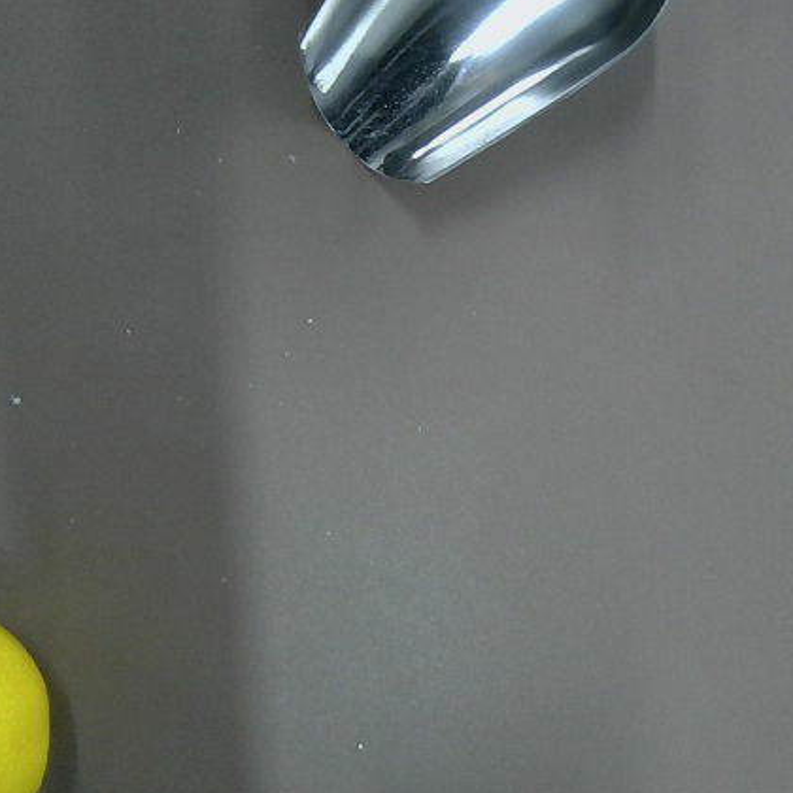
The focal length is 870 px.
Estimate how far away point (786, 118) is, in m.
0.36
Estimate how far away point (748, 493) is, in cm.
37.6
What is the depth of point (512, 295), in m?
0.36
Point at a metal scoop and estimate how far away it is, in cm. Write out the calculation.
Location: (465, 17)
Edges: (301, 46), (631, 46)
Size in pixels = 631 - 301 = 330 px
Physical size ~ 12.1 cm
Distance = focal length * physical size / size in pixels = 870 * 12.1 / 330 = 31.9 cm
